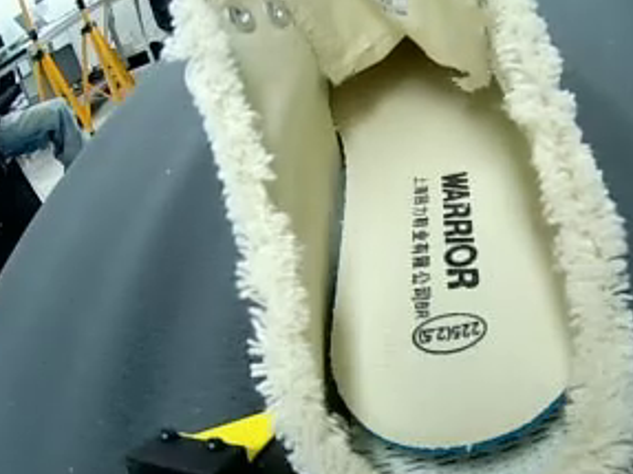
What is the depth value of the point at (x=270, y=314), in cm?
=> 8.5 cm
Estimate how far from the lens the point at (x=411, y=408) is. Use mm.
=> 87 mm
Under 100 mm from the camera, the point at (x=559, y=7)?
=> nope
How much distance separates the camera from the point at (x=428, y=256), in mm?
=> 109 mm
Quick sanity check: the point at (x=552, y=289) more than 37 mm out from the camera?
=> yep
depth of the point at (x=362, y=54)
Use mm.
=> 148 mm
